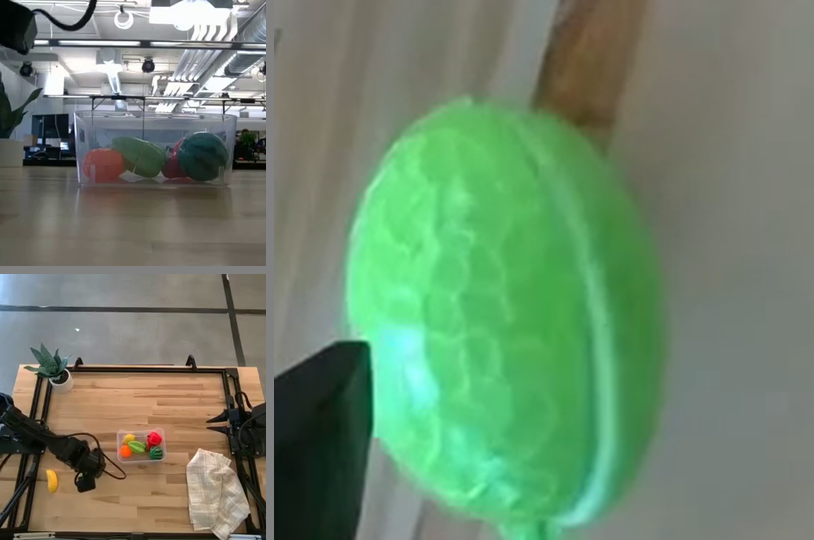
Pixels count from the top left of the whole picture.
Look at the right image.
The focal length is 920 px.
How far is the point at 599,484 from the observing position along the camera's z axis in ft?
0.456

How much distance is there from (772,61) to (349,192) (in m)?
0.080

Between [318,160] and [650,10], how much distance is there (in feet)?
0.212

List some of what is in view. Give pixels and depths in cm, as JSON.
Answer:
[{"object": "round green fruit", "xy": [502, 342], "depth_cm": 12.8}]

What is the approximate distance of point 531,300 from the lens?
0.128m

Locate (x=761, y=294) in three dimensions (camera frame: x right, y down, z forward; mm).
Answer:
(43, 5, 181)

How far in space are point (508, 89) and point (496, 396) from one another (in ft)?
0.196

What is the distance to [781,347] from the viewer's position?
0.185 metres

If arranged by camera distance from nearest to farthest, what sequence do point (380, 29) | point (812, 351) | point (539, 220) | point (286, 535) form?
point (286, 535)
point (539, 220)
point (380, 29)
point (812, 351)

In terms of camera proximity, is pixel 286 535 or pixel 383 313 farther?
pixel 383 313

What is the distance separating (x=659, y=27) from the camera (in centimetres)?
16.2

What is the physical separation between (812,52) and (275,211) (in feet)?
0.333

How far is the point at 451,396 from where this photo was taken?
0.129 meters

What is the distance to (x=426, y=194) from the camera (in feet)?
0.429

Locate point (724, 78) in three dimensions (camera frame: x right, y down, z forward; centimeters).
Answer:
(3.3, -3.5, 16.6)

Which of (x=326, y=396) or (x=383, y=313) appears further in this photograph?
(x=383, y=313)

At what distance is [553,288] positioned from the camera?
0.128 metres

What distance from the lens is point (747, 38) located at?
0.540ft
